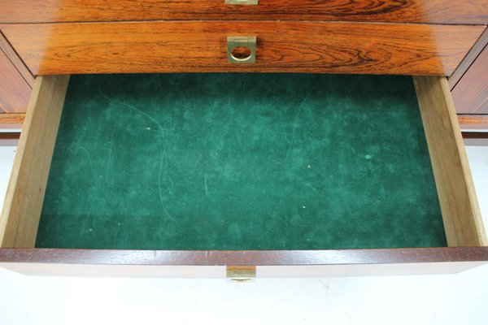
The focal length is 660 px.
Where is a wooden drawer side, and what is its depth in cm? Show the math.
Position in the image: (450, 164)
Edge pixels: (429, 76), (469, 245)
Apparent size = sqrt((469 - 429)**2 + (245 - 76)**2) = 174 px
True size ~ 23.4 cm
Depth = focal length * true size / apparent size = 660 * 23.4 / 174 = 88.8 cm
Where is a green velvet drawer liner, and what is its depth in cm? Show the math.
Position in the image: (241, 164)
Edge pixels: (53, 164), (430, 164)
Apparent size = 430 - 53 = 377 px
True size ~ 53.0 cm
Depth = focal length * true size / apparent size = 660 * 53.0 / 377 = 92.8 cm
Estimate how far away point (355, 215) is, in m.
0.897
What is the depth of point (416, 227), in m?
0.893
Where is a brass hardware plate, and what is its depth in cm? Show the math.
Position in the image: (241, 45)
Edge pixels: (227, 47), (255, 52)
Apparent size = sqrt((255 - 227)**2 + (52 - 47)**2) = 28 px
True size ~ 3.7 cm
Depth = focal length * true size / apparent size = 660 * 3.7 / 28 = 87.2 cm
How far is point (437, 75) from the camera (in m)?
0.922
